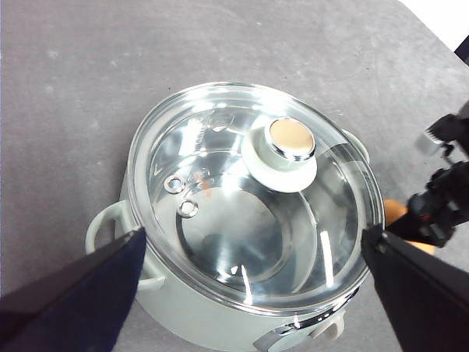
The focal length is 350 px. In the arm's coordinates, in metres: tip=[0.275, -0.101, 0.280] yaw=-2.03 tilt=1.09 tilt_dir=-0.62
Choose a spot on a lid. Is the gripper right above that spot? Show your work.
Lid: pixel (249, 205)
Spot straight below the gripper: below the picture
Gap right in the picture ≈ 0.061 m
Gap up in the picture ≈ 0.174 m
Picture right, in the arm's axes = (cos(yaw), sin(yaw)) = (cos(-2.03), sin(-2.03)) = (-0.443, -0.896)
Picture up, in the arm's axes = (-sin(yaw), cos(yaw)) = (0.896, -0.443)
Move = gap right · picture right + gap up · picture up = 0.061 · (-0.443, -0.896) + 0.174 · (0.896, -0.443) = (0.129, -0.132) m
Goal = tip + move = (0.275, -0.101) + (0.129, -0.132) = (0.404, -0.233) m
Distance to move = √(0.129² + (-0.132)²) = 0.185 m
Lined up (within 0.02 m)? 0.185 ≥ 0.02, so no
